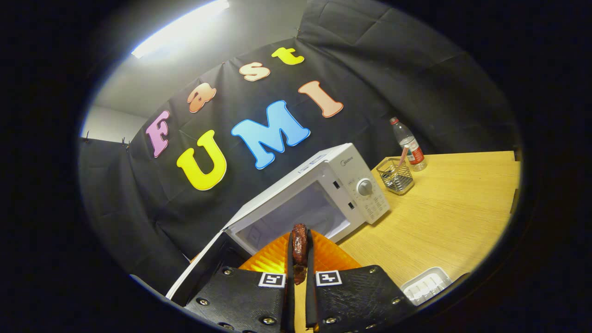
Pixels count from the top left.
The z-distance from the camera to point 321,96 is eighty centimetres.
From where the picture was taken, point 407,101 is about fifty-four centimetres away.
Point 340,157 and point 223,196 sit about sixty-six centimetres from each other.
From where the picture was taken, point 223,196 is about seventy-two centimetres away.
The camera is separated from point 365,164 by thirty-two centimetres.
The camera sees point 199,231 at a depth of sixty-five centimetres.
